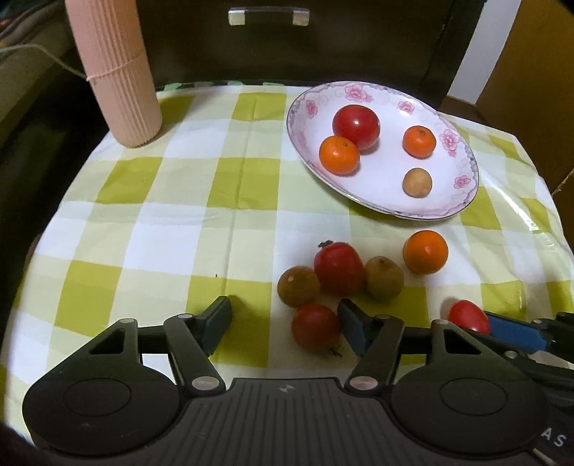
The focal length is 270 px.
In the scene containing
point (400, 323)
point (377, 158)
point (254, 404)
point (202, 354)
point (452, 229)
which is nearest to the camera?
point (254, 404)

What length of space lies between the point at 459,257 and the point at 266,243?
0.160 metres

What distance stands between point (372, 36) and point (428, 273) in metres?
0.296

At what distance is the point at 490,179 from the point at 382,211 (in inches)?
7.52

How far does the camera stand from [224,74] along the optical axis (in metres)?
0.304

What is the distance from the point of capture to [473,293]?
177mm

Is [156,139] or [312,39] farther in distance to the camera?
[312,39]

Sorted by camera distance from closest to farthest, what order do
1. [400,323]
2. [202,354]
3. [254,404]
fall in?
[254,404] < [202,354] < [400,323]

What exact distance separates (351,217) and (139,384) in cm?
18.5

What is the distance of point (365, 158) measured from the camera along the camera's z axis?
229 millimetres

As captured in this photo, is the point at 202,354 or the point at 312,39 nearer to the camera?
the point at 202,354

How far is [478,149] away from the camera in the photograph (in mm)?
254

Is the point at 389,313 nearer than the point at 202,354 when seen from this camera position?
No

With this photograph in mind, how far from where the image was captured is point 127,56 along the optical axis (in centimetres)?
15.5

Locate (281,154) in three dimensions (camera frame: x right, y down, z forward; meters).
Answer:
(-0.004, -0.080, 0.235)

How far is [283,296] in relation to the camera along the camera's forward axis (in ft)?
0.513

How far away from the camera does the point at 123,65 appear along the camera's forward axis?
0.516ft

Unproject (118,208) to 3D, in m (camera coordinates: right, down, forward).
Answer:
(-0.144, -0.029, 0.197)

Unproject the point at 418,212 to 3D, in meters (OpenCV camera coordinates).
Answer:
(0.105, -0.024, 0.193)

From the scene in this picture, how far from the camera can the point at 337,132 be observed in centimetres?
21.5

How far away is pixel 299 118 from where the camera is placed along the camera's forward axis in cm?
22.2

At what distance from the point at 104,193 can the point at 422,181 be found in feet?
0.918

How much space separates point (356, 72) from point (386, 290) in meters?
0.302
